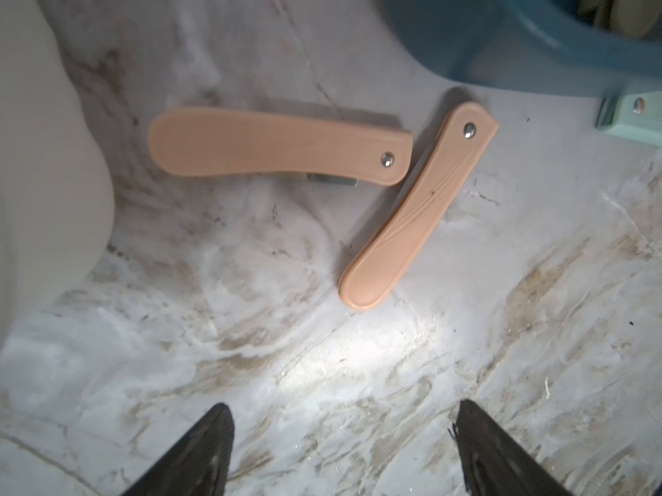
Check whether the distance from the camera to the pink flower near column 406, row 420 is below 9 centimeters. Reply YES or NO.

I can't tell, because I don't see any pink flower.

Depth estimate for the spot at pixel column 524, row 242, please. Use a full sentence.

The spot at pixel column 524, row 242 lies at roughly 14.2 centimeters from the camera.

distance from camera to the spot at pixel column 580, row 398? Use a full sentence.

The scene depth at the spot at pixel column 580, row 398 is 18.0 centimeters.

